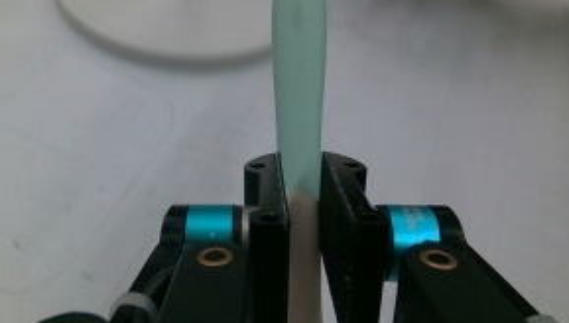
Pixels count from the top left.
Prompt: What's the camera depth reading for the mint spatula at (298, 52)?
Response: It's about 0.113 m away.

Prompt: What's the camera depth reading for point (333, 180)?
Response: It's about 0.095 m away.

Prompt: What's the camera depth reading for point (174, 172)?
Response: It's about 0.239 m away.

